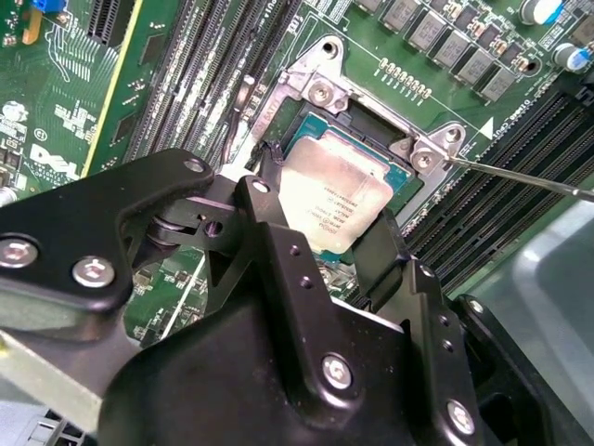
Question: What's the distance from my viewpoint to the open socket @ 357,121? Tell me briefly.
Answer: The camera is 13.9 cm from the open socket @ 357,121.

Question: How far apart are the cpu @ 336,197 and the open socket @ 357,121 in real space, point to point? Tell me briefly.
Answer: I get 3.1 cm.

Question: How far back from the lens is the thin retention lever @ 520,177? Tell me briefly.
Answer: 10.9 cm, roughly.

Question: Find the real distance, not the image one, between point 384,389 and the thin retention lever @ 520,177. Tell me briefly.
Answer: They're about 7.6 cm apart.

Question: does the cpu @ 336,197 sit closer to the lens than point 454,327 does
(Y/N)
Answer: N

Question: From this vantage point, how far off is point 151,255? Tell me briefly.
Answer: 10.2 cm or so.

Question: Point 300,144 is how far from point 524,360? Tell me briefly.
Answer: About 10.0 cm apart.

